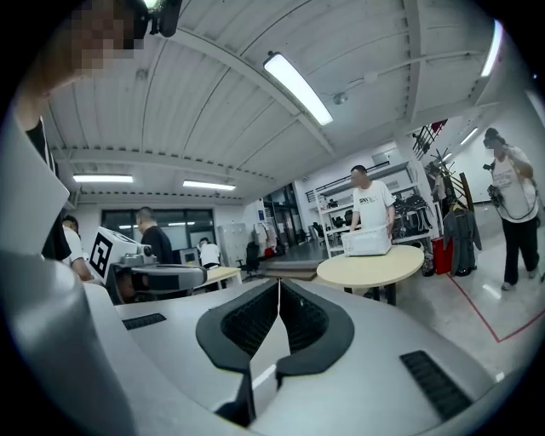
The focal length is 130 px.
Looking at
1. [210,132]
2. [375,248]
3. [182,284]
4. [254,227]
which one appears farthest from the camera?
[254,227]

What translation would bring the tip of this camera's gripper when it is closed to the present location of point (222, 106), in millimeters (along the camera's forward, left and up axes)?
(1158, 697, 1480)

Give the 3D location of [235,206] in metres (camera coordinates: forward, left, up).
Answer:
(4.875, 1.652, 0.420)

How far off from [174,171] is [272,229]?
4206 millimetres

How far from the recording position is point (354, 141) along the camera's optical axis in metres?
2.389

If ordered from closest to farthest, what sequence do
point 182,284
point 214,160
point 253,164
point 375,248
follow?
point 182,284, point 375,248, point 214,160, point 253,164

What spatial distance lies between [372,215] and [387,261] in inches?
28.76

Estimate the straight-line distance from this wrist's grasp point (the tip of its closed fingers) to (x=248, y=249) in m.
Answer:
3.927

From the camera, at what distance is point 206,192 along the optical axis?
147.25 inches

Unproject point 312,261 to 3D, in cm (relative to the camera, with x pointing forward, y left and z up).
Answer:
(336.1, -94.6, -120.4)

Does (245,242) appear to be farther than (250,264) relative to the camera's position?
Yes

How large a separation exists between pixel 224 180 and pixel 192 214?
1748mm

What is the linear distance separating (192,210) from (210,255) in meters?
2.105

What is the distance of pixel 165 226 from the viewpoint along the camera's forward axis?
127.92 inches

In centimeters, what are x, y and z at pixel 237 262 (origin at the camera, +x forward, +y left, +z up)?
(377.7, 126.1, -142.0)

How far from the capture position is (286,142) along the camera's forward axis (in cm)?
231.1

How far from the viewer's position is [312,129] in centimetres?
181.2

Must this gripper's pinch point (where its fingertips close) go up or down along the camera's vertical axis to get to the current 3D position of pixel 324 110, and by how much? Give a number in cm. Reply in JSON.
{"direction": "up", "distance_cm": 138.4}

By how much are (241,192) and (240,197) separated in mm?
523

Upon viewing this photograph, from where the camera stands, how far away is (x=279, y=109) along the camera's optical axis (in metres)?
1.527

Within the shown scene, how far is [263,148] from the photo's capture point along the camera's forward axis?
2.368m

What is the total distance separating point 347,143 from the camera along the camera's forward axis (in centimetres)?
250.1

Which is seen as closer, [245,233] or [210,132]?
[210,132]

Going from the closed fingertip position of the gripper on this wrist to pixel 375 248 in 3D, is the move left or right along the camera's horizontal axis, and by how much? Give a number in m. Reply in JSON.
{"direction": "right", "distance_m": 0.945}

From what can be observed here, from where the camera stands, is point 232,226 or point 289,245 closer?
point 232,226

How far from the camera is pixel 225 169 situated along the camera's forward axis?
2.633 m

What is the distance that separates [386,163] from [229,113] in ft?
25.362
